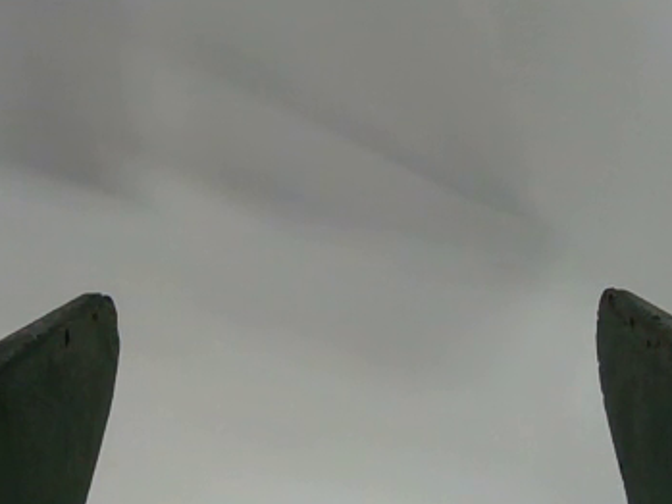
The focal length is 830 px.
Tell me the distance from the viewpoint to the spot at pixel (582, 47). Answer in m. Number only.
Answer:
0.152
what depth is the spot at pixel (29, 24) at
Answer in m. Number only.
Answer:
0.160
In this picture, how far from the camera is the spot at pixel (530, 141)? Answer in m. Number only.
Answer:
0.167
